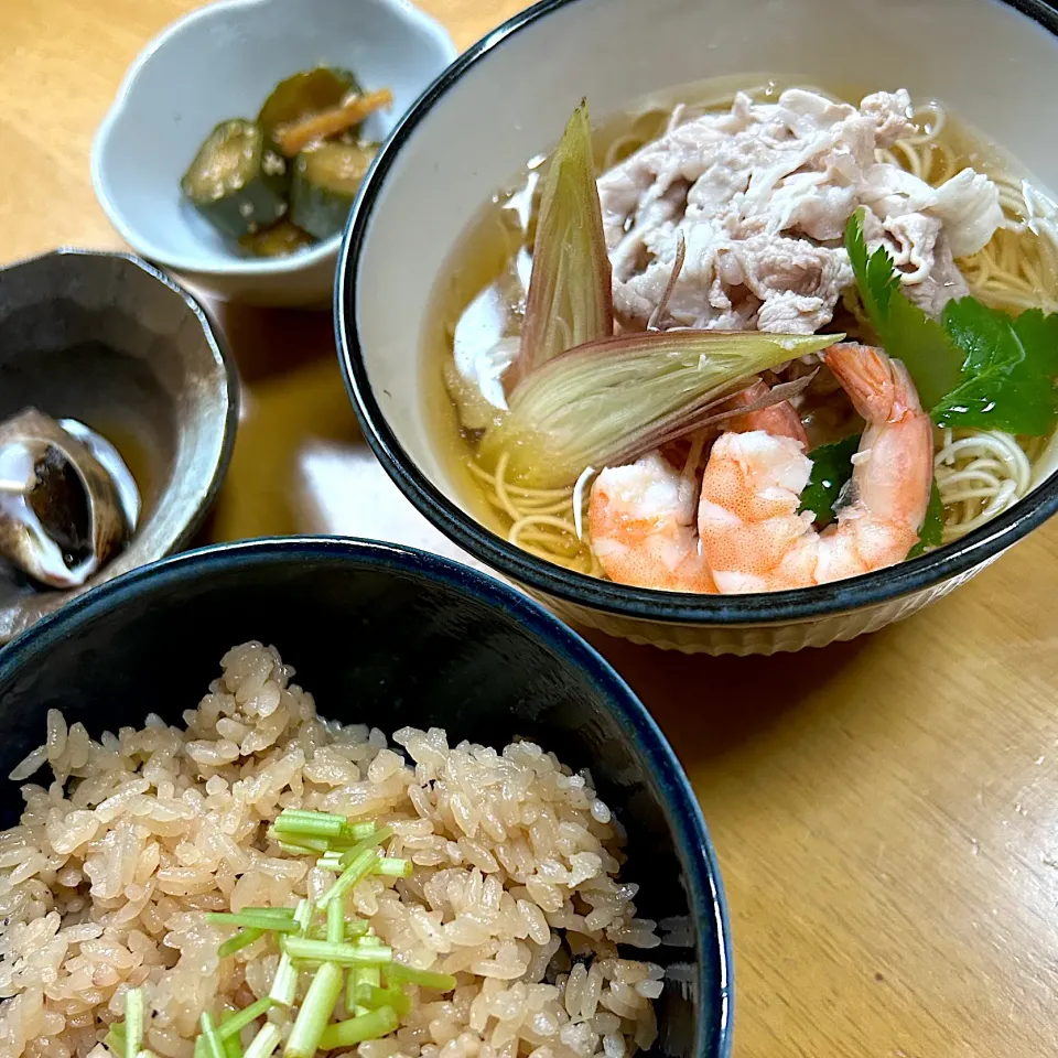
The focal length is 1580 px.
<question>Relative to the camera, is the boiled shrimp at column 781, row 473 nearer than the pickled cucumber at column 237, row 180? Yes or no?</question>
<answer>yes</answer>
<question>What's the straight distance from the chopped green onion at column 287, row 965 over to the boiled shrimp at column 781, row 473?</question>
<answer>Looks like 13 centimeters.</answer>
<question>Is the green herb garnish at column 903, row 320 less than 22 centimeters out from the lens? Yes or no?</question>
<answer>no</answer>
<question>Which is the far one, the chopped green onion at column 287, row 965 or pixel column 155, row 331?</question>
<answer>That would be pixel column 155, row 331.</answer>
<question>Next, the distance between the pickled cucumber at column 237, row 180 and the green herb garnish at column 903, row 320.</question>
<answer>About 16 centimeters, straight-line.</answer>
